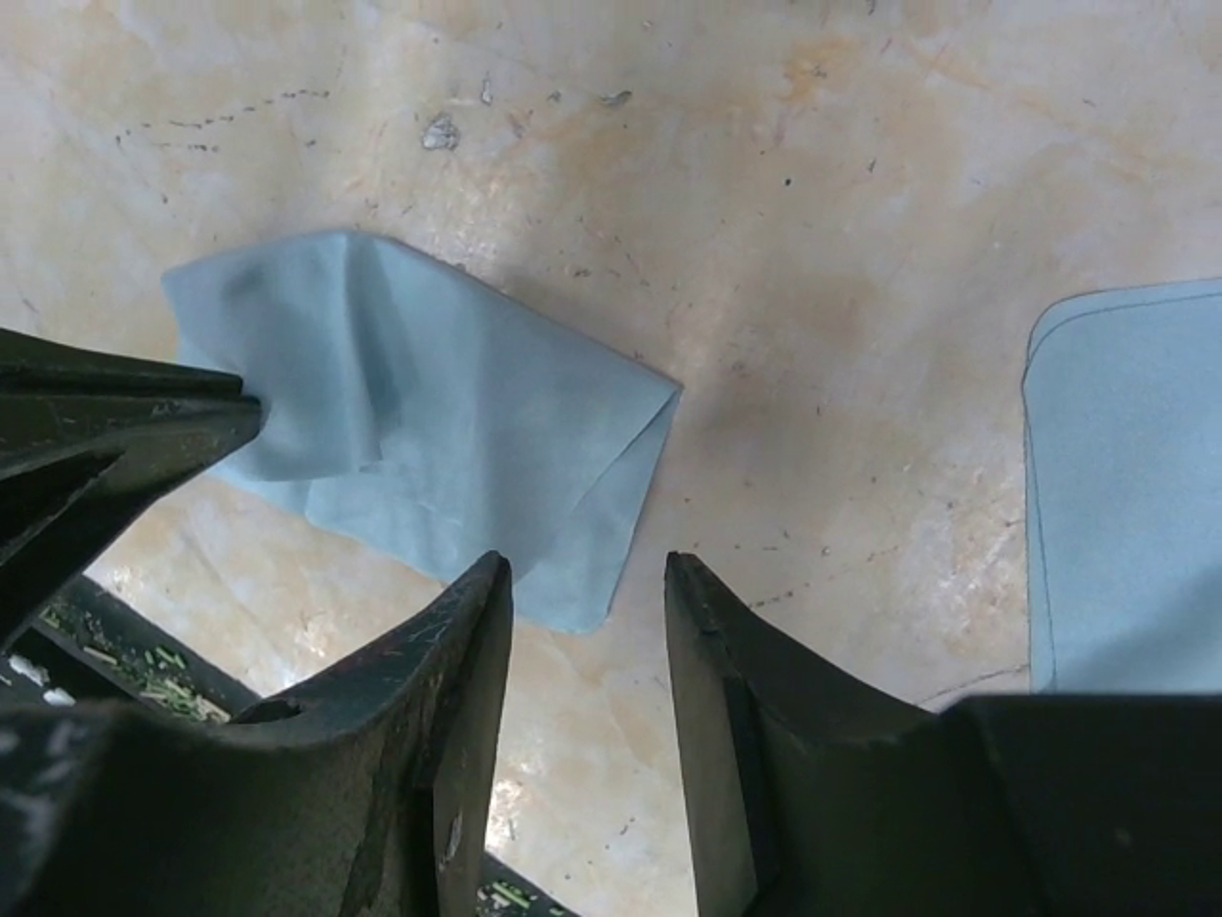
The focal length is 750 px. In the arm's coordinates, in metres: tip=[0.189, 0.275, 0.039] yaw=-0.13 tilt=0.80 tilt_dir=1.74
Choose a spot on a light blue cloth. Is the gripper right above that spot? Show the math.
Light blue cloth: at (443, 428)
Where the gripper would land: (629, 536)
Offset right in the image ≈ -0.048 m
Offset up in the image ≈ 0.024 m
Image right, in the arm's axes = (cos(yaw), sin(yaw)) = (cos(-0.13), sin(-0.13)) = (0.992, -0.130)
Image up, in the arm's axes = (-sin(yaw), cos(yaw)) = (0.130, 0.992)
Move = offset right × image right + offset up × image up = -0.048 × (0.992, -0.130) + 0.024 × (0.130, 0.992) = (-0.044, 0.030) m
New position = tip + move = (0.189, 0.275) + (-0.044, 0.030) = (0.145, 0.305) m
Distance to move = √((-0.044)² + 0.030²) = 0.053 m
Lined up (within 0.02 m)? 0.053 ≥ 0.02, so no
